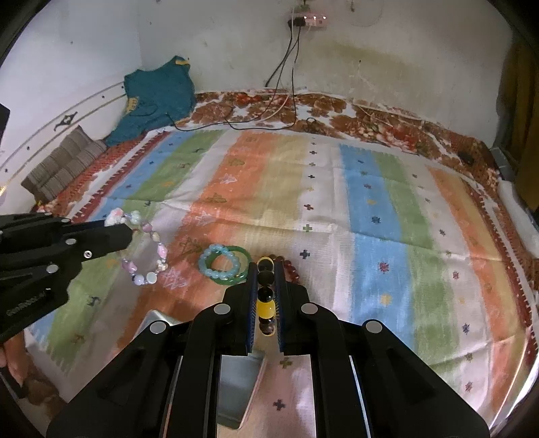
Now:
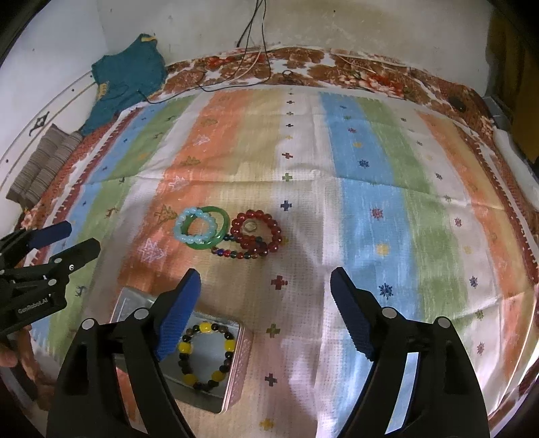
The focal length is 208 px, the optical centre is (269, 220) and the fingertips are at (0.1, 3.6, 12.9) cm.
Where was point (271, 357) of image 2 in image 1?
[282, 385]
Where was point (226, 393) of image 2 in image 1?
[246, 411]
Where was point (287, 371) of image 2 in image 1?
[295, 398]
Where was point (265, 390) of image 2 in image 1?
[272, 414]
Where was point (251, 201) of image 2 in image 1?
[274, 246]
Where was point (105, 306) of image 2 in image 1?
[120, 322]
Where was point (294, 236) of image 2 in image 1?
[310, 282]
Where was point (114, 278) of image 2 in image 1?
[133, 297]
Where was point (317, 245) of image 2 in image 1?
[329, 292]
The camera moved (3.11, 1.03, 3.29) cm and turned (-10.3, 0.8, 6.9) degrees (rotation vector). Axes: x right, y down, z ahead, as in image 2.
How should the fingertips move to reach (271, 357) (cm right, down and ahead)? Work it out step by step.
Match in image 1: (282, 385)
Lens distortion: too large to triangulate
Depth ≈ 18.5 cm
Right of the camera ≈ 0.3 cm
Down from the camera ≈ 14.5 cm
Offset = (right, down, depth) − fingertips = (0.3, 14.5, 18.5) − (0.1, 3.6, 12.9) = (0.2, 10.9, 5.6) cm
Between the fingers? no
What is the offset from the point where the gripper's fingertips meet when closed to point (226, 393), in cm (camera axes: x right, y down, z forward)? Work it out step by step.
Match in image 1: (246, 411)
Lens distortion: too large to triangulate
Depth ≈ 11.8 cm
Right of the camera ≈ -3.3 cm
Down from the camera ≈ 13.6 cm
Offset = (right, down, depth) − fingertips = (-3.3, 13.6, 11.8) − (0.1, 3.6, 12.9) = (-3.4, 10.0, -1.1) cm
Between the fingers? no
